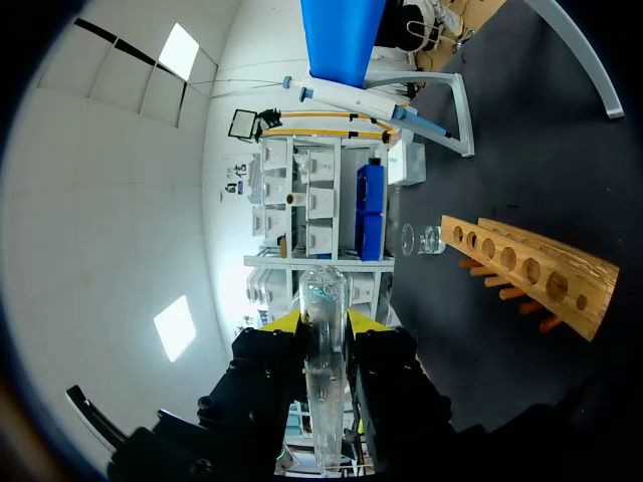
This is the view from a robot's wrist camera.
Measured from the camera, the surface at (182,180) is 194.0 centimeters away.
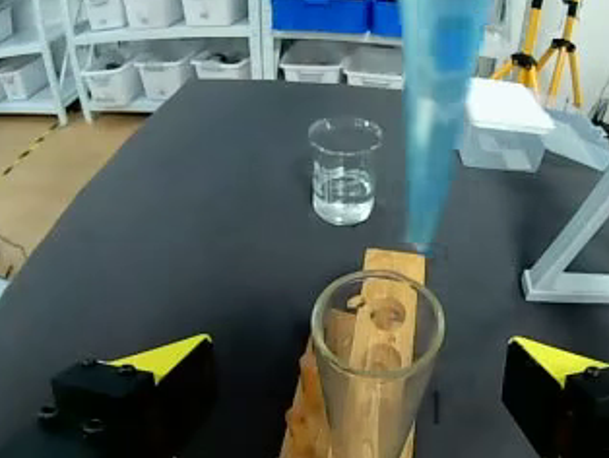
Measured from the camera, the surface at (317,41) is 195.1 centimeters away.
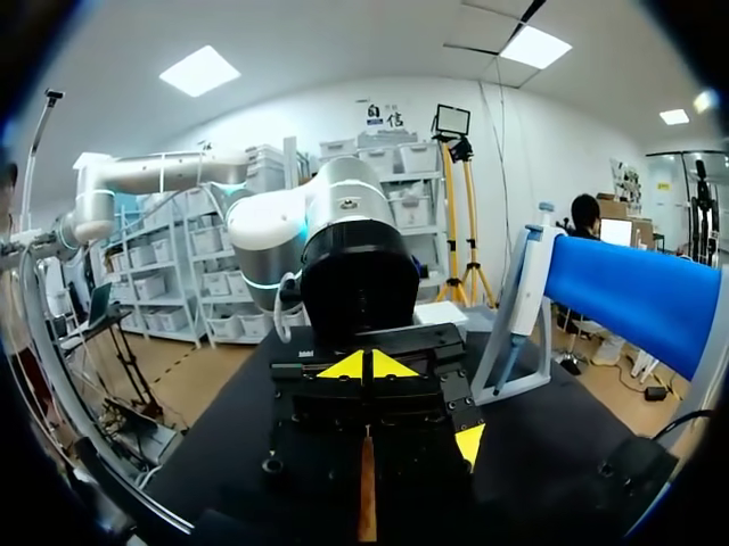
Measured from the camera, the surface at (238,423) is 30.0 centimeters away.
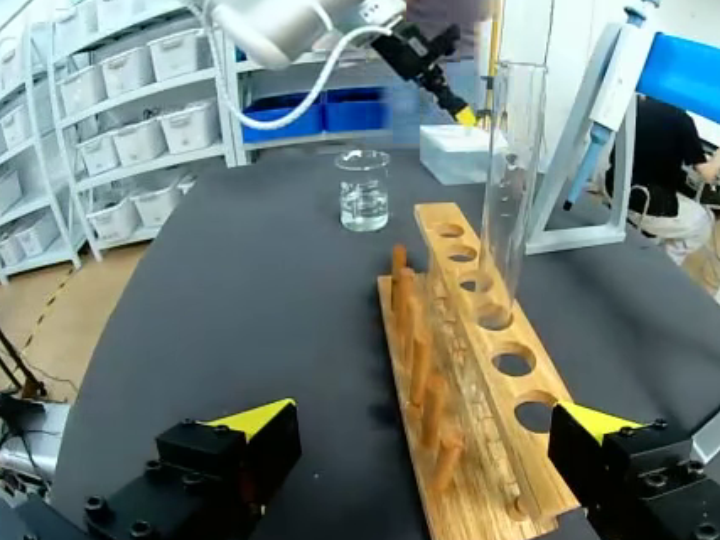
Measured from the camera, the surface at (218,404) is 24.0 centimeters away.
